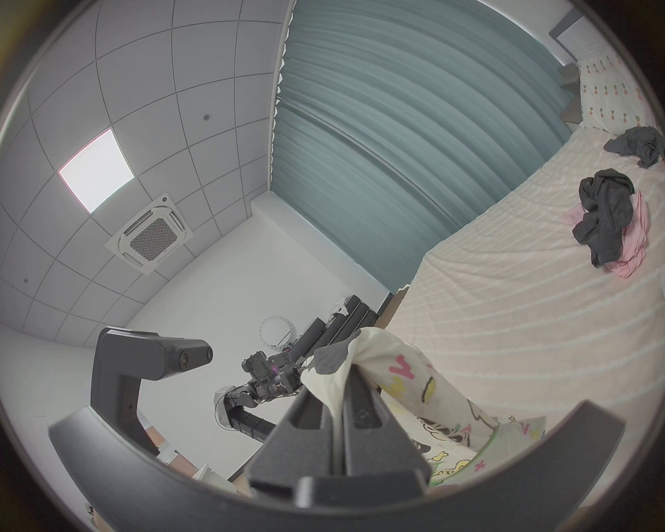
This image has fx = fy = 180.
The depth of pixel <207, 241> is 2.69 m.
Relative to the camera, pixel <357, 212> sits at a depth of 2.23 m.
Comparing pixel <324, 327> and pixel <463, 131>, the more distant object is pixel <324, 327>.
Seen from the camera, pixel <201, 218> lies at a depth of 2.25 m.
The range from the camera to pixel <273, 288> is 2.84 m.
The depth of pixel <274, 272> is 2.92 m.
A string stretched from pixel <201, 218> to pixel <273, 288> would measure 1.56 m.
